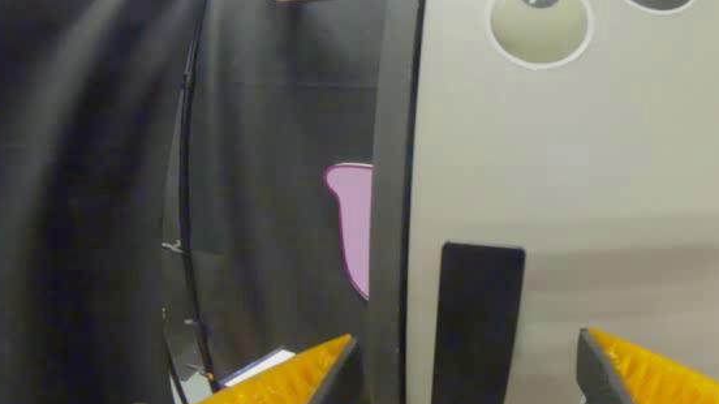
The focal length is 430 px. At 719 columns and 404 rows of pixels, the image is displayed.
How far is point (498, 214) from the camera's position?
17.8 cm

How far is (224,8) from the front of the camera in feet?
2.531

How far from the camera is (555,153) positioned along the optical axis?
166mm

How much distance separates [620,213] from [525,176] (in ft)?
0.151

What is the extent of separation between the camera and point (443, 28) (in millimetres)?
180

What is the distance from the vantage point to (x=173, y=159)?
2.596 ft

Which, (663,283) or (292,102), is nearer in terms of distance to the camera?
(663,283)

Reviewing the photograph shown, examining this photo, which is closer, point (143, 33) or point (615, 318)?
point (615, 318)

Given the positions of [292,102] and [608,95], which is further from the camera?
[292,102]

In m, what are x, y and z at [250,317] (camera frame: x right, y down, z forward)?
(-0.227, 0.261, 0.814)

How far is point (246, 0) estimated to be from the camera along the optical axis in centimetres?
76.5

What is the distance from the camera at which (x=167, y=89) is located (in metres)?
0.748

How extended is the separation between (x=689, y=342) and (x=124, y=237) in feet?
2.673

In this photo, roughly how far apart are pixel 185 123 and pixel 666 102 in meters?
0.800

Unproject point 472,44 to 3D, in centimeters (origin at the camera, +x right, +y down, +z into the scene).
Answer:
(4.8, -8.1, 17.6)

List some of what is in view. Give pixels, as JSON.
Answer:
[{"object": "tall black rectangular handle", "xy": [474, 360]}]

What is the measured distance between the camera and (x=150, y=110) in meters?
0.728

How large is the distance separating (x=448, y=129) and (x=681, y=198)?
111 mm
